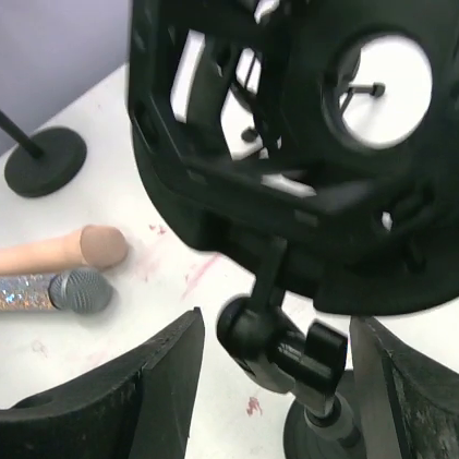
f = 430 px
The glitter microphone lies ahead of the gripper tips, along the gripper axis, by 19 centimetres.
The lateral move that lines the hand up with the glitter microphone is 30 centimetres left.
